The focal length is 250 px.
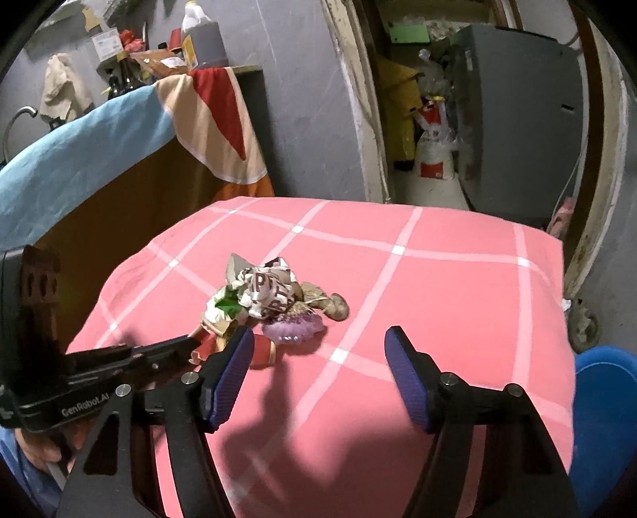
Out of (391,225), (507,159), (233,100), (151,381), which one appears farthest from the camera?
(507,159)

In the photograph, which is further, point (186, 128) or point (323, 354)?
point (186, 128)

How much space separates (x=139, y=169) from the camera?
279 mm

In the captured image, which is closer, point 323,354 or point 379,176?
point 323,354

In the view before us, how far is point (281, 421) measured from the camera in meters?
0.111

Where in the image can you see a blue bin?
[605, 402]

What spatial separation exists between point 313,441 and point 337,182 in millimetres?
622

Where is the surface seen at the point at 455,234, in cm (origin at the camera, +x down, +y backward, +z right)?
(-2.7, -18.6, 12.0)

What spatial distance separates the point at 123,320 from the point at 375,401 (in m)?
0.244

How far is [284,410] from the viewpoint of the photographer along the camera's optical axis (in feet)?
0.382

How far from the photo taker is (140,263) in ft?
0.799

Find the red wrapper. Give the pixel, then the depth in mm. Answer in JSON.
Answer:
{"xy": [260, 351], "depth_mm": 138}

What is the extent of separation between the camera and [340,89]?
45.3 cm

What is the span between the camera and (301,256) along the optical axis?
0.714 ft

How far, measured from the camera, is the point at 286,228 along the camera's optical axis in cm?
25.1

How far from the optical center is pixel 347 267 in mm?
195

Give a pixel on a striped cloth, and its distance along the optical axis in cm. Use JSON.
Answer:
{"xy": [211, 118], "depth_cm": 36.8}

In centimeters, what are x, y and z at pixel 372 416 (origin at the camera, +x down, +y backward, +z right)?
(7.5, -10.3, 2.8)

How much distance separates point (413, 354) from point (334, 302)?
0.077 meters

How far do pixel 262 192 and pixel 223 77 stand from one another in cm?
27.8
